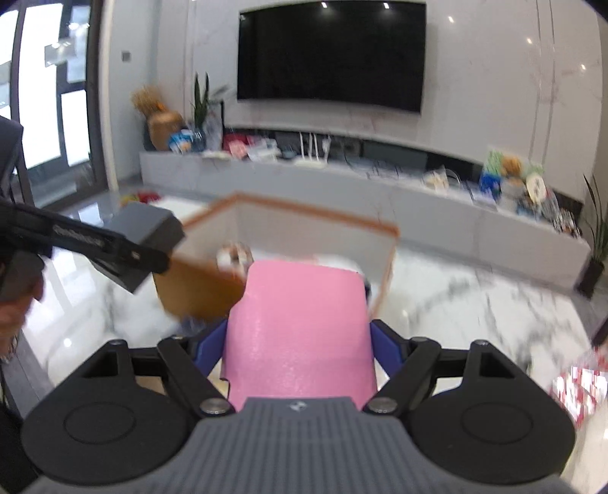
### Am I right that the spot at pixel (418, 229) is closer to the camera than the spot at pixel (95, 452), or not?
no

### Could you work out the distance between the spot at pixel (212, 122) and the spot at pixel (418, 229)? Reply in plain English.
5.2 ft or so.

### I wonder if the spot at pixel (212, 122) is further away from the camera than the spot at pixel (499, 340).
yes

